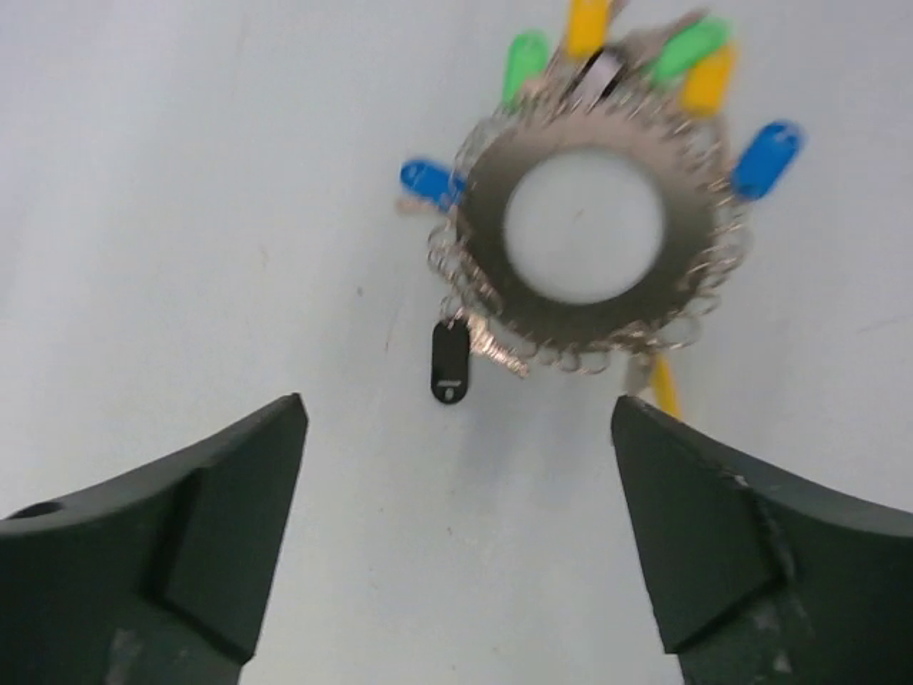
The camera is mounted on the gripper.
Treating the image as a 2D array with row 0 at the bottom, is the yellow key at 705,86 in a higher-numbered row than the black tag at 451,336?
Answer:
Yes
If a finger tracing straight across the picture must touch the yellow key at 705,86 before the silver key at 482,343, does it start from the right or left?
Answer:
Right
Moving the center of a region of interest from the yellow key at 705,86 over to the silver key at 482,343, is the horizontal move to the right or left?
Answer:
Left
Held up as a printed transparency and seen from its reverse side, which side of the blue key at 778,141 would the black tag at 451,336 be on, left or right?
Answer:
Right
